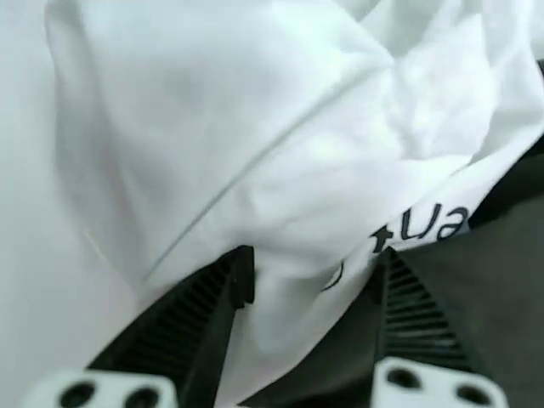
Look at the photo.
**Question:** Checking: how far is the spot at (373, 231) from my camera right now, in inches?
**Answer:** 5.4 in

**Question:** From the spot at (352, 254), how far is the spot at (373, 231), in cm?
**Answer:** 1.2 cm

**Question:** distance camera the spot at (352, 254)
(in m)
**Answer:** 0.141 m

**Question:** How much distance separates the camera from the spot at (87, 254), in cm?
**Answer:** 18.2 cm

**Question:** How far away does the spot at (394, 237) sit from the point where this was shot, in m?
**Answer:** 0.140 m

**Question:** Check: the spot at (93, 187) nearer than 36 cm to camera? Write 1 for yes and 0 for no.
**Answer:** 1

